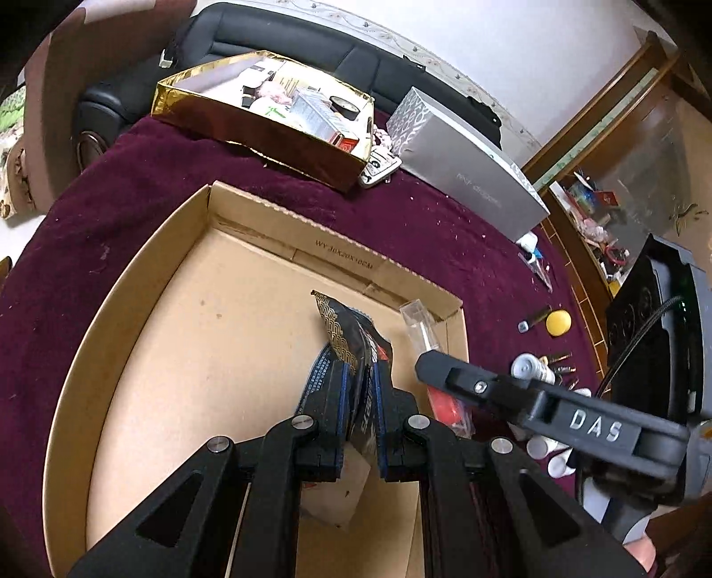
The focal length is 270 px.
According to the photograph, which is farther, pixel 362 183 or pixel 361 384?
pixel 362 183

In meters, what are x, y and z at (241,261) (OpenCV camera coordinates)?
(-0.075, -0.026, 0.165)

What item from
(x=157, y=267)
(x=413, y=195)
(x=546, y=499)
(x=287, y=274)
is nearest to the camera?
(x=546, y=499)

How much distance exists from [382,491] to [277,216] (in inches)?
7.14

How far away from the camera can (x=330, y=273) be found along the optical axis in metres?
0.190

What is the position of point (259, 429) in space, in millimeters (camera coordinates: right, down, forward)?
(-50, 65, 122)

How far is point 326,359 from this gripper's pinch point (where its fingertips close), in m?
0.031

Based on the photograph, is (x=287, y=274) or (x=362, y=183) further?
(x=362, y=183)

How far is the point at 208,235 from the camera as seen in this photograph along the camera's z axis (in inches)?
6.34

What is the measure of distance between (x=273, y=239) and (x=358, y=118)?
0.968ft

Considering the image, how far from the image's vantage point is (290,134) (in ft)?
0.649

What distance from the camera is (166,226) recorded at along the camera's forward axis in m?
0.113

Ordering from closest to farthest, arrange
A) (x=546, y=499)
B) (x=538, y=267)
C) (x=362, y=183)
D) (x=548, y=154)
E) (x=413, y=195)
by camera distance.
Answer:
(x=546, y=499)
(x=362, y=183)
(x=413, y=195)
(x=538, y=267)
(x=548, y=154)

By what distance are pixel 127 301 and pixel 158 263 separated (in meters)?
0.029

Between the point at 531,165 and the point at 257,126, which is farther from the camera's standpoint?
the point at 531,165

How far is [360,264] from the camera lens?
0.182 m

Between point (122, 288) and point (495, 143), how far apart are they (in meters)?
1.671

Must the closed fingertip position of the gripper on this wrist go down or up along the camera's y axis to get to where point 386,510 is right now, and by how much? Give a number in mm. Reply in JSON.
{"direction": "down", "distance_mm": 93}

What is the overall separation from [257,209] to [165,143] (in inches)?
5.24

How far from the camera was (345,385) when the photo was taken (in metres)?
0.104

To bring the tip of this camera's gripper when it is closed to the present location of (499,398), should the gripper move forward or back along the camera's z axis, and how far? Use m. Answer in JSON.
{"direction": "back", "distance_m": 0.029}

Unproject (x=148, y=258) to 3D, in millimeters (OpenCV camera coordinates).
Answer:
(-104, -21, 107)

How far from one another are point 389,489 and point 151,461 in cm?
13.5

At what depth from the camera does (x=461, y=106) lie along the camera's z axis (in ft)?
3.567

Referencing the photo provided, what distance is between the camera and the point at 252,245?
0.578ft

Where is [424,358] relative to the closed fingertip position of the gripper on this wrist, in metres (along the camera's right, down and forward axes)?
(0.036, -0.004, 0.010)

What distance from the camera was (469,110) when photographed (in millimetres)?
1104
